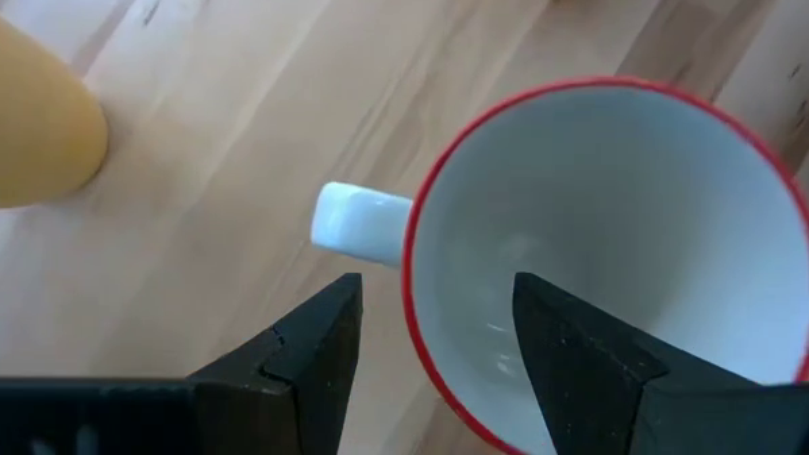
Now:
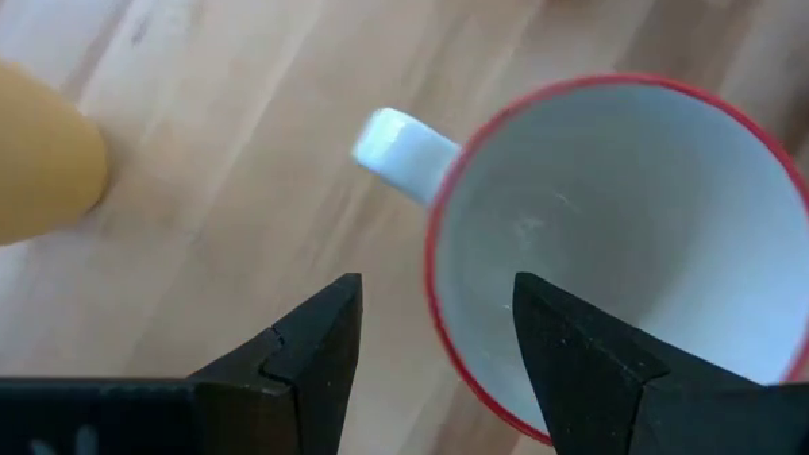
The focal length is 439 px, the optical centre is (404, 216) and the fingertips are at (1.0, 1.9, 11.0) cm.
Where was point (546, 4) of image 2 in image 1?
[550, 7]
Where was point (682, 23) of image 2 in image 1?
[686, 30]
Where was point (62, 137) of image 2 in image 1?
[61, 104]
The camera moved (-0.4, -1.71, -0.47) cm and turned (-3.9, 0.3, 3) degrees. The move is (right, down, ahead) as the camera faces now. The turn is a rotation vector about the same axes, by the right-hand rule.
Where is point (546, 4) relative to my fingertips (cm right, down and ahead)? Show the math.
Same point in image 1: (550, 7)
Lens distortion: small
Without the rotation = (550, 7) rotated by (3.9, -0.3, -3) degrees = (540, -38)
Shift in y = -38 - 4 = -42 px
Pixels from centre = -38 - 216 = -254 px
Depth = (focal length * move down - pixels from centre * move ahead) / shift = (439 * (-1.71) - (-254) * (-0.47)) / (-42) = (-750.69 - 119.38) / (-42) = -870.07 / (-42) = 20.7 cm
Right of the camera = (x - centre x) * depth / focal length = (546 - 404) * 20.7 / 439 = 6.7 cm
Down from the camera = (y - centre y) * depth / focal length = (4 - 216) * 20.7 / 439 = -10.0 cm
Offset = (right, down, depth) - fingertips = (6.7, -10.0, 20.7) - (1.0, 1.9, 11.0) = (5.7, -11.9, 9.7) cm
Between the fingers? no
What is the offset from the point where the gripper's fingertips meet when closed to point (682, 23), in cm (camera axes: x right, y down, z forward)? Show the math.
Same point in image 1: (686, 30)
Lens distortion: small
Without the rotation = (686, 30) rotated by (3.9, -0.3, -3) degrees = (681, -21)
Shift in y = -21 - 23 = -44 px
Pixels from centre = -21 - 216 = -237 px
Depth = (focal length * move down - pixels from centre * move ahead) / shift = (439 * (-1.71) - (-237) * (-0.47)) / (-44) = (-750.69 - 111.39) / (-44) = -862.08 / (-44) = 19.6 cm
Right of the camera ≈ 12.6 cm
Down from the camera ≈ -8.8 cm
Offset = (right, down, depth) - fingertips = (12.6, -8.8, 19.6) - (1.0, 1.9, 11.0) = (11.6, -10.7, 8.6) cm
Between the fingers? no
